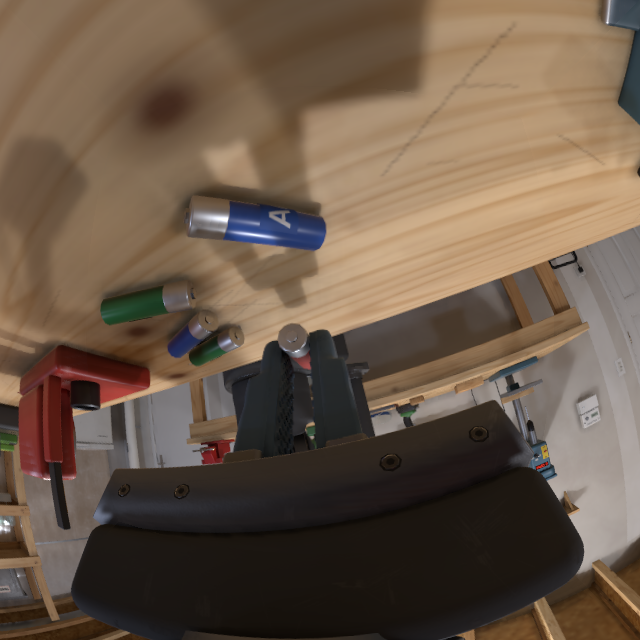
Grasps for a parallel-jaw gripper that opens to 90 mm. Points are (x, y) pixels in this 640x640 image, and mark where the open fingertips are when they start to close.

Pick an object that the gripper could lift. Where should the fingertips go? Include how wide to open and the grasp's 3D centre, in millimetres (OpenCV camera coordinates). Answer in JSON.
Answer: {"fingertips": [[242, 243], [272, 177]], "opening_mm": 34, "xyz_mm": [-23, -37, 99]}

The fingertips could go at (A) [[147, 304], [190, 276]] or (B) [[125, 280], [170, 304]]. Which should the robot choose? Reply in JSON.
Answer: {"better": "B", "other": "finger_hits_object"}

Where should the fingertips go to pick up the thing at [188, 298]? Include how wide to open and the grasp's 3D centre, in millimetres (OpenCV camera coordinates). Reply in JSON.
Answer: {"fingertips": [[117, 267], [158, 318]], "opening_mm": 52, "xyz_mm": [-87, -11, 126]}

